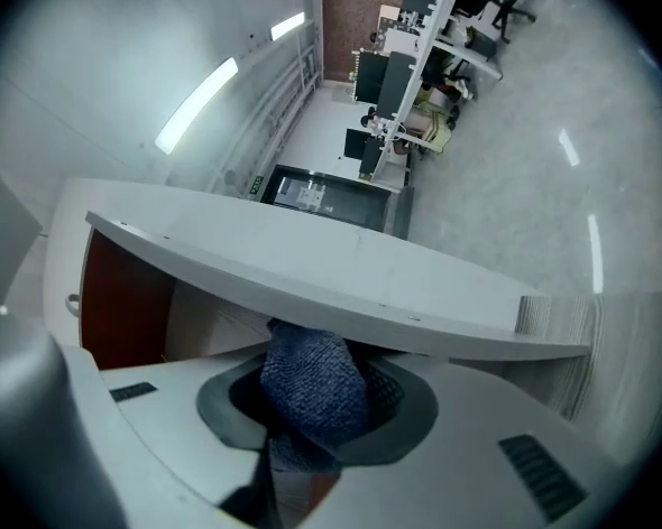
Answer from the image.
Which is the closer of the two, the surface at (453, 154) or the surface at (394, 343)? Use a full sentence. Checking the surface at (453, 154) against the surface at (394, 343), the one with less depth is the surface at (394, 343).
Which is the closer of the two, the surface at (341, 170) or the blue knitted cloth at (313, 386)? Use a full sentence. Checking the surface at (341, 170) against the blue knitted cloth at (313, 386), the one with less depth is the blue knitted cloth at (313, 386).
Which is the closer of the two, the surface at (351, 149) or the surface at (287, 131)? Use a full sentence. Checking the surface at (351, 149) against the surface at (287, 131), the one with less depth is the surface at (351, 149).
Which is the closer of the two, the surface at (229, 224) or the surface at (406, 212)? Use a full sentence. Checking the surface at (229, 224) against the surface at (406, 212), the one with less depth is the surface at (229, 224).
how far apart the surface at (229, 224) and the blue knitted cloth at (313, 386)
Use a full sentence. The actual distance between the surface at (229, 224) and the blue knitted cloth at (313, 386) is close to 0.22 m.
